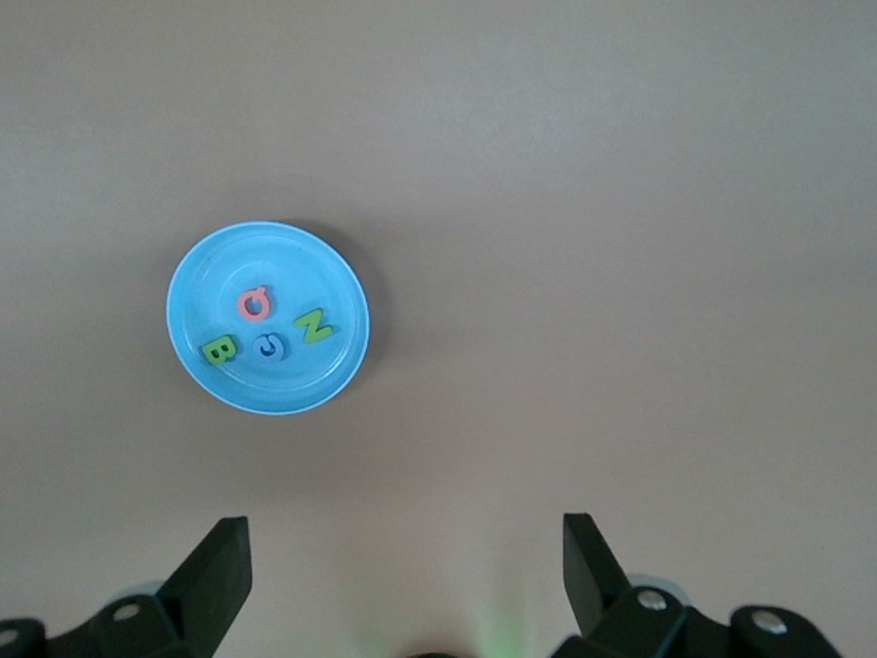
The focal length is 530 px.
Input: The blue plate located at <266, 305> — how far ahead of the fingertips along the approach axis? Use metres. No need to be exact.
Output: The blue plate located at <266, 305>: 0.38 metres.
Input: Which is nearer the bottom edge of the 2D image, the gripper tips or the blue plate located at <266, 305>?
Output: The gripper tips are closer to the bottom edge than the blue plate located at <266, 305>.
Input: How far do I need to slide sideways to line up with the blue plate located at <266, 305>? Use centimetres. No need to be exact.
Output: 16 centimetres to the left, approximately.
